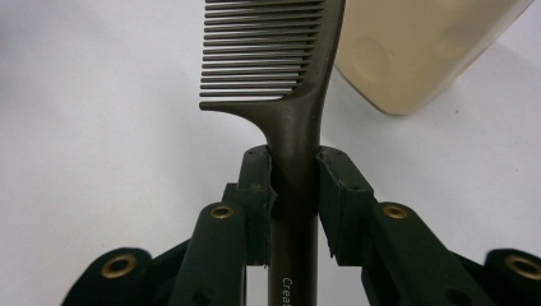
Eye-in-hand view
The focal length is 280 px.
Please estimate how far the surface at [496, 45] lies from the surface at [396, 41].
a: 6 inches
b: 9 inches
a

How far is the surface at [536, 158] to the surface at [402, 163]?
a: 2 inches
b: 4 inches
b

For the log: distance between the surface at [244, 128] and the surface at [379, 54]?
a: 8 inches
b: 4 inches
b

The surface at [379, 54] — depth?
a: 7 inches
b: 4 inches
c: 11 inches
a

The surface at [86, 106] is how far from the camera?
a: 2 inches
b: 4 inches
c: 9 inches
c

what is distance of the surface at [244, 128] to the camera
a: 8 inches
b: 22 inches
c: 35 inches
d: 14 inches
a

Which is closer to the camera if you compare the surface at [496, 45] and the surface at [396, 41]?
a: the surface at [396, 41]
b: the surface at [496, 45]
a

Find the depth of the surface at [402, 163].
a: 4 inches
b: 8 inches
b

